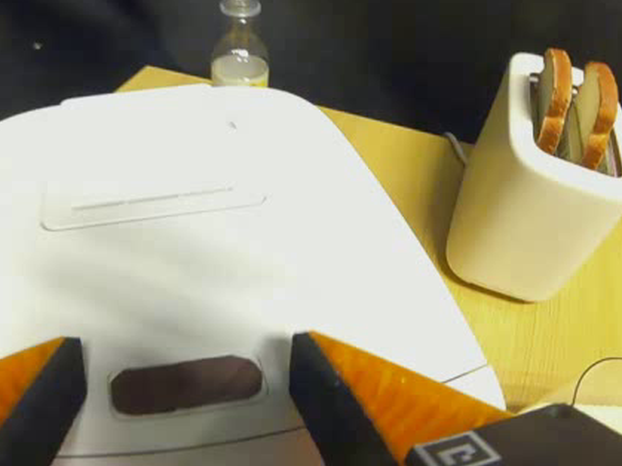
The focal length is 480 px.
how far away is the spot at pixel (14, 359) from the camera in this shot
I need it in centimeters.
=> Around 12.3 centimeters.
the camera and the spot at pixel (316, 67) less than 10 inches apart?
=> Nope.
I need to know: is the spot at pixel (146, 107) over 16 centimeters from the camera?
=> Yep.
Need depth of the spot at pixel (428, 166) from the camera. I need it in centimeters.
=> Around 55.8 centimeters.
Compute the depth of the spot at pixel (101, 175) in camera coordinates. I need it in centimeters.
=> Around 23.9 centimeters.
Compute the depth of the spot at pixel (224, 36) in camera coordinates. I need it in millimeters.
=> Around 453 millimeters.
